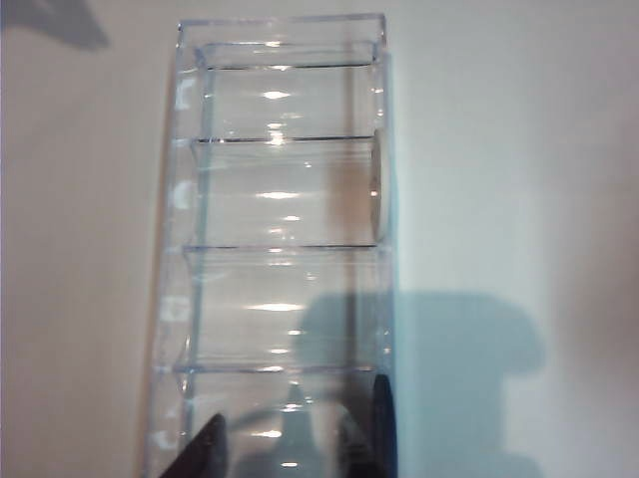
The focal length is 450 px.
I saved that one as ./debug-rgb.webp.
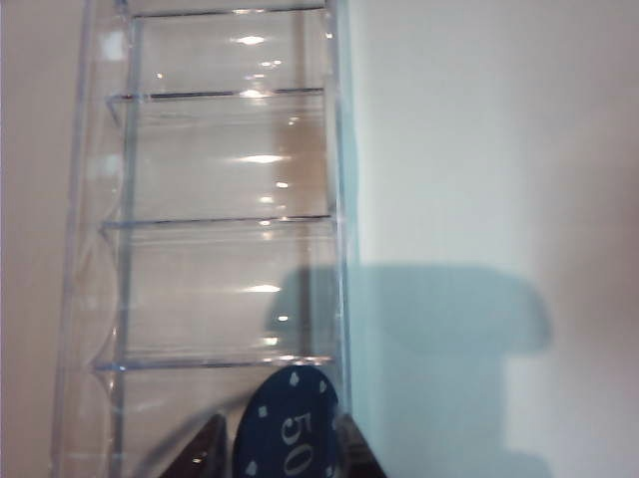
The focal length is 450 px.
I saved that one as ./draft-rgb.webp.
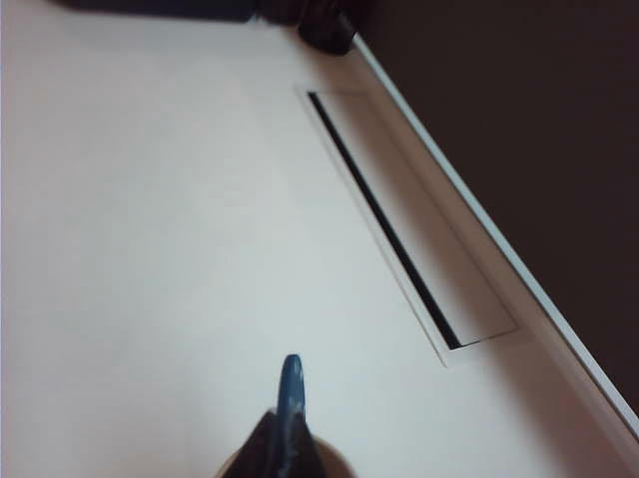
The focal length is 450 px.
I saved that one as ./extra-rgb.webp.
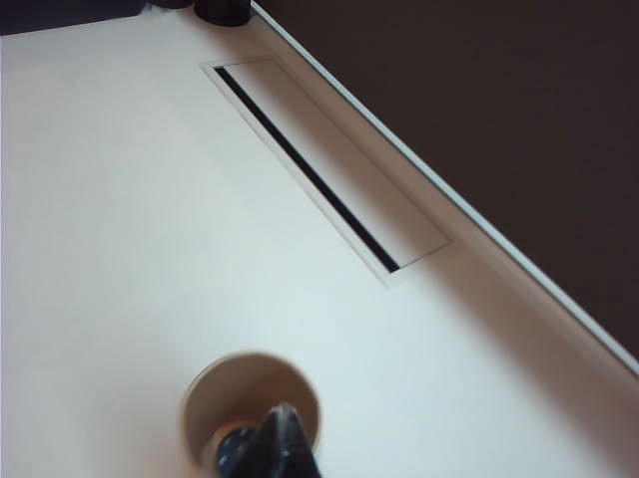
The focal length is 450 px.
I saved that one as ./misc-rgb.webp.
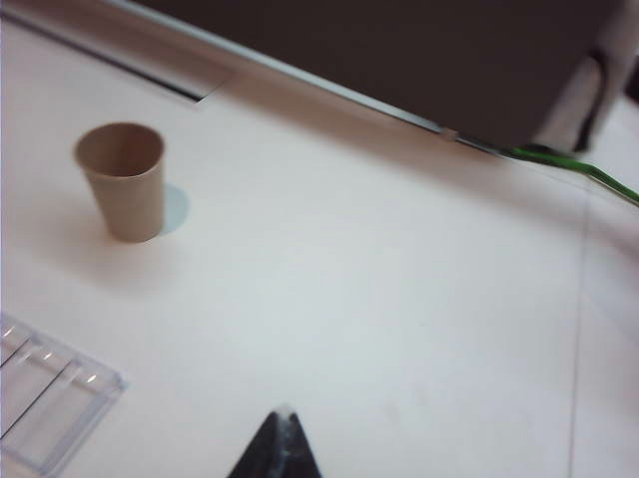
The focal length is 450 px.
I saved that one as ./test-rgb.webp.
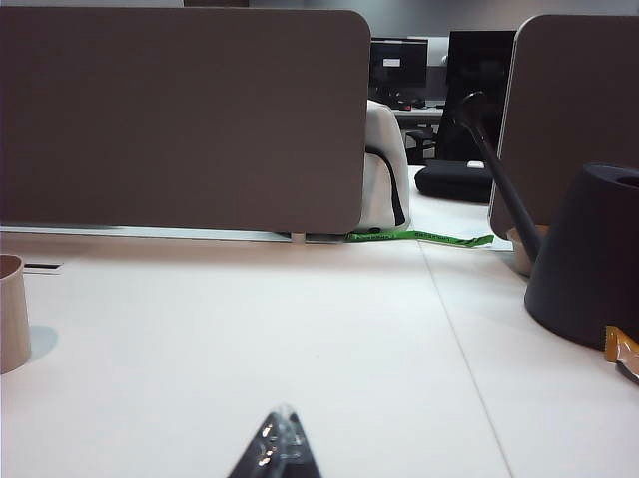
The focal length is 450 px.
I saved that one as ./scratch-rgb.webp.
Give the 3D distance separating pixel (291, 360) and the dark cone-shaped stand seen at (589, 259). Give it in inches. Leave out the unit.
12.3

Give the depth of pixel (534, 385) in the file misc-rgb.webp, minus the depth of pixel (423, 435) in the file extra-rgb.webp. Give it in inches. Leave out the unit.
2.1

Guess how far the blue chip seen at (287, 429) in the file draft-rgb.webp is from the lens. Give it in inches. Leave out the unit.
4.2

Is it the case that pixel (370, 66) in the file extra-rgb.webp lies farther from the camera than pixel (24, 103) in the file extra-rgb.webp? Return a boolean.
True

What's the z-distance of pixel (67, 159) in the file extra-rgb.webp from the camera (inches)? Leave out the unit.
15.2

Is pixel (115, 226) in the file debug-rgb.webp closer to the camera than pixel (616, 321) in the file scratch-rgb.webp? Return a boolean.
True

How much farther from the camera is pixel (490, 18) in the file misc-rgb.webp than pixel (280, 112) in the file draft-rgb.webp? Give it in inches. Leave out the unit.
9.6

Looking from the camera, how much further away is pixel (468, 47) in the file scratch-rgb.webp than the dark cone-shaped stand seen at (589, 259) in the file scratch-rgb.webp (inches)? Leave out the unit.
92.7

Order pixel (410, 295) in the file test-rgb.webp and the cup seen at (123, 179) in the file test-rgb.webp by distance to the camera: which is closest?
cup seen at (123, 179) in the file test-rgb.webp

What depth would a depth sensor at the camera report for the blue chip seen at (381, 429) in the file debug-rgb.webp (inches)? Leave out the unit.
5.4

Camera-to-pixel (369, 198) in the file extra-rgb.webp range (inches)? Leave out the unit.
19.2

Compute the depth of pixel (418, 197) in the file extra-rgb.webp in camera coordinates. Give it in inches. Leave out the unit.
20.4

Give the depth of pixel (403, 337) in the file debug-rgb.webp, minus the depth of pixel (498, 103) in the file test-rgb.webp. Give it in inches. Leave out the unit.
-15.9

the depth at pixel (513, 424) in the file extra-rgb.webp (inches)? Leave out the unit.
14.6

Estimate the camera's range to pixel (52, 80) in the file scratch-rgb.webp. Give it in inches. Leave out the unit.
25.7

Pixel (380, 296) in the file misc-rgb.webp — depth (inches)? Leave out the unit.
16.4

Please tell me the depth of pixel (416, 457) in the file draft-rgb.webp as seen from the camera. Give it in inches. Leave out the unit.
5.2

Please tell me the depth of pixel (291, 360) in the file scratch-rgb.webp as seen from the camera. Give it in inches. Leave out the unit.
17.1

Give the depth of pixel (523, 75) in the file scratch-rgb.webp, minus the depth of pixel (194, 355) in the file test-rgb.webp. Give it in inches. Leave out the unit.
10.3

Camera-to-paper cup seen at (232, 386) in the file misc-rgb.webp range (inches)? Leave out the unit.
10.4

